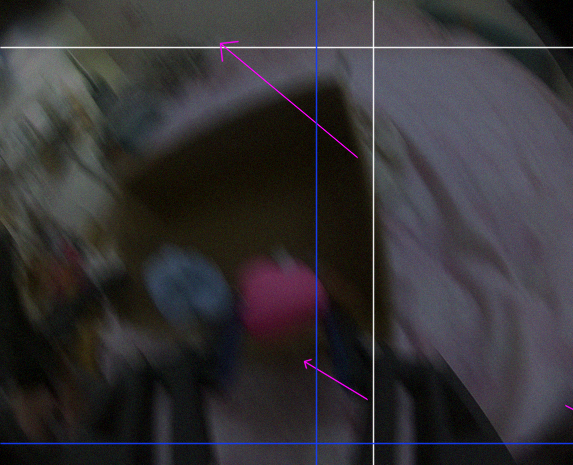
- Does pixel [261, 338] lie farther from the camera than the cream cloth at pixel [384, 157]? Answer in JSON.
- {"estimate": false}
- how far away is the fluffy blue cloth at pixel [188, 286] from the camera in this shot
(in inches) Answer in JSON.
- {"estimate_in": 8.1}
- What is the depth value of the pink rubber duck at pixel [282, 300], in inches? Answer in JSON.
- {"estimate_in": 3.9}
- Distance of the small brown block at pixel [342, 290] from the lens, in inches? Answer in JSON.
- {"estimate_in": 7.8}
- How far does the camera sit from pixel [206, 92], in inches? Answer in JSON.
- {"estimate_in": 24.6}
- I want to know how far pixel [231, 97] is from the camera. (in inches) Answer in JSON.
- {"estimate_in": 21.6}
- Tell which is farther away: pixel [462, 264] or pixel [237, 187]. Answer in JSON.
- {"estimate": "pixel [237, 187]"}
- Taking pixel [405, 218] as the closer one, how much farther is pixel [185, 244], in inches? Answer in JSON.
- {"estimate_in": 2.9}
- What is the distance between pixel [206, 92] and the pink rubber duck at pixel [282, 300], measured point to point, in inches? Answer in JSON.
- {"estimate_in": 33.1}
